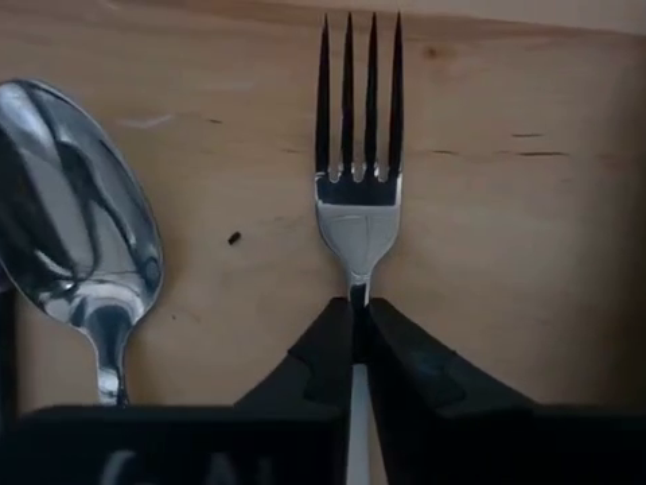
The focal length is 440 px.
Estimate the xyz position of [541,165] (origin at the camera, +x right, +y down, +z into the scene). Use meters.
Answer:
(0.052, -0.018, 0.103)

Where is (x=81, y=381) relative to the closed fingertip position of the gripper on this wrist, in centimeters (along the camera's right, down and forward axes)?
(-7.2, 1.6, 0.2)

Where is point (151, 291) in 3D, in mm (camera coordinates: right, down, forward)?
(-41, 12, 105)

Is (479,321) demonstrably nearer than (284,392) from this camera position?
No

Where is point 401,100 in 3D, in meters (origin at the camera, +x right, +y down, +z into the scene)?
(0.018, -0.033, 0.101)

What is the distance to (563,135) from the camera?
102 mm

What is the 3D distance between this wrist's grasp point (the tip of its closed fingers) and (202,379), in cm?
4.3

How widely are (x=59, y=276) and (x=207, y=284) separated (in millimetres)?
35

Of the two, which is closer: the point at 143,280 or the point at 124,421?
the point at 124,421

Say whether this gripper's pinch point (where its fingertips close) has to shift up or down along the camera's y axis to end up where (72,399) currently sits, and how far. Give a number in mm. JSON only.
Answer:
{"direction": "down", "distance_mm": 21}

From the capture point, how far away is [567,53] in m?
0.101

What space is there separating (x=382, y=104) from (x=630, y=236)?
0.220ft

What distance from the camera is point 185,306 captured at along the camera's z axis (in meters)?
0.109

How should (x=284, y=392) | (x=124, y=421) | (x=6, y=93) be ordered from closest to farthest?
(x=124, y=421)
(x=284, y=392)
(x=6, y=93)

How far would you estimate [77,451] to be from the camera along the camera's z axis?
0.113 ft

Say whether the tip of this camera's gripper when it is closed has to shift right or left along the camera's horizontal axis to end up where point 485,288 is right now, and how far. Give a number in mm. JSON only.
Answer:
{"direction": "right", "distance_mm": 29}

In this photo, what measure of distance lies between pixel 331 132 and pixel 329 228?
0.89 inches

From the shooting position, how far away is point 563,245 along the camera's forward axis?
104 millimetres

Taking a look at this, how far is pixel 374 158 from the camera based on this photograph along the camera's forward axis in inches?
4.00

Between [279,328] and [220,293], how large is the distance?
17 millimetres

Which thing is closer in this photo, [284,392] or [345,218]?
[284,392]

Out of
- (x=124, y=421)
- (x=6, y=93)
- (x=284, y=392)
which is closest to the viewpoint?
(x=124, y=421)

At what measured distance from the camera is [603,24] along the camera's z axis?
0.100 m

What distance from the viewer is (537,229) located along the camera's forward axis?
0.341 feet

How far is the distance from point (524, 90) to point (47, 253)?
0.119 m

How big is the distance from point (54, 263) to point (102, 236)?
0.015m

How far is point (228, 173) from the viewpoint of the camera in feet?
0.345
